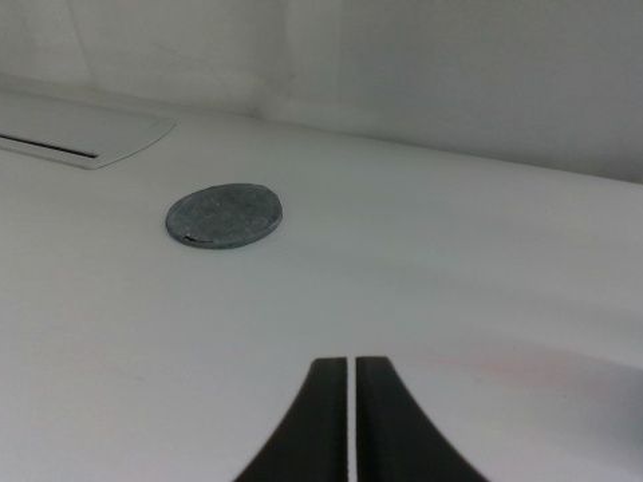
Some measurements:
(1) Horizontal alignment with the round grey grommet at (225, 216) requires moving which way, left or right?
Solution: Left for the round grey grommet at (225, 216).
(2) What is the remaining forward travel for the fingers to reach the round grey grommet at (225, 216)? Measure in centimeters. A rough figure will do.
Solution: 36 centimeters or so.
